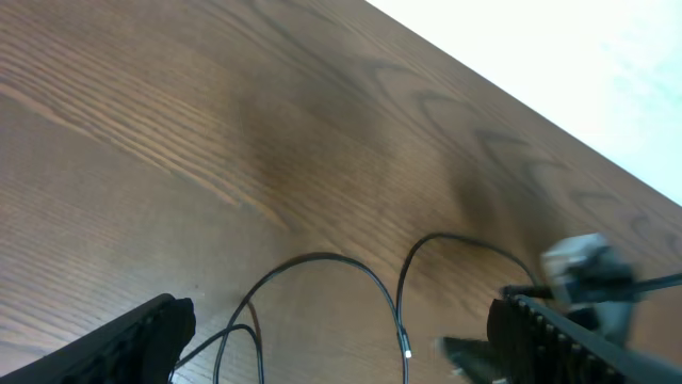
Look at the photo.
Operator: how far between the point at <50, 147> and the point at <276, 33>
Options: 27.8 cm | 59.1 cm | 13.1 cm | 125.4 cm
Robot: 27.8 cm
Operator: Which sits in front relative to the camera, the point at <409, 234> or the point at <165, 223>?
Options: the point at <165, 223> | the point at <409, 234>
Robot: the point at <165, 223>
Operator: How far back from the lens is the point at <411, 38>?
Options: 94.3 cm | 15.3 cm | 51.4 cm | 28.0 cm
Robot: 51.4 cm
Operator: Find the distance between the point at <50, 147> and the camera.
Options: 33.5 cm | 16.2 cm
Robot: 33.5 cm
